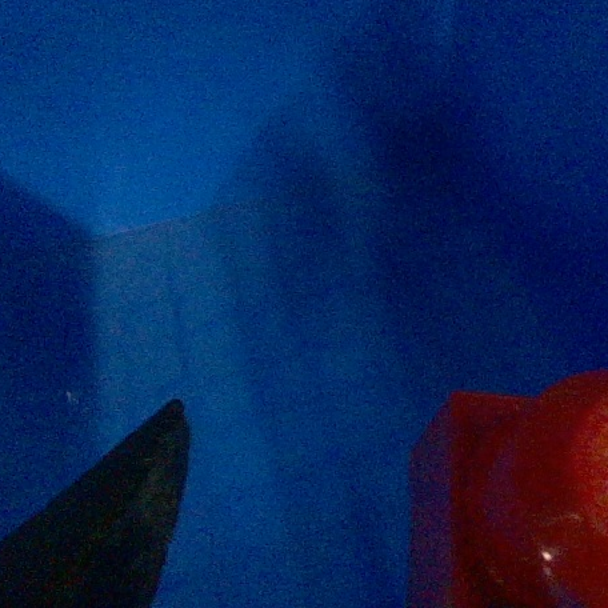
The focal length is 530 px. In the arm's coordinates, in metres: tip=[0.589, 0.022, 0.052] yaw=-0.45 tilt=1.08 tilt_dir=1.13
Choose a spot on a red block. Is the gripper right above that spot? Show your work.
Red block: at (590, 503)
Where the gripper would land: (362, 536)
Offset right in the image ≈ 0.026 m
Offset up in the image ≈ -0.020 m (as if seen from straight overhead; perspective puts the point's pixel above the landing spot)
Image right, in the arm's axes = (cos(yaw), sin(yaw)) = (cos(-0.45), sin(-0.45)) = (0.900, -0.435)
Image up, in the arm's axes = (-sin(yaw), cos(yaw)) = (0.435, 0.900)
Move = offset right · image right + offset up · image up = 0.026 · (0.900, -0.435) + (-0.020) · (0.435, 0.900) = (0.015, -0.029) m
New position = tip + move = (0.589, 0.022) + (0.015, -0.029) = (0.604, -0.007) m
Distance to move = √(0.015² + (-0.029)²) = 0.033 m
Lined up (within 0.02 m)? 0.033 ≥ 0.02, so no
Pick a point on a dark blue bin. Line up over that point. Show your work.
Dark blue bin: at (298, 168)
Where the gripper would land: (362, 536)
Offset right in the image ≈ -0.039 m
Offset up in the image ≈ 0.223 m
Image right, in the arm's axes = (cos(yaw), sin(yaw)) = (cos(-0.45), sin(-0.45)) = (0.900, -0.435)
Image up, in the arm's axes = (-sin(yaw), cos(yaw)) = (0.435, 0.900)
Move = offset right · image right + offset up · image up = -0.039 · (0.900, -0.435) + 0.223 · (0.435, 0.900) = (0.062, 0.218) m
New position = tip + move = (0.589, 0.022) + (0.062, 0.218) = (0.651, 0.240) m
Distance to move = √(0.062² + 0.218²) = 0.227 m
Lined up already (within 0.02 m)? 0.227 ≥ 0.02, so no
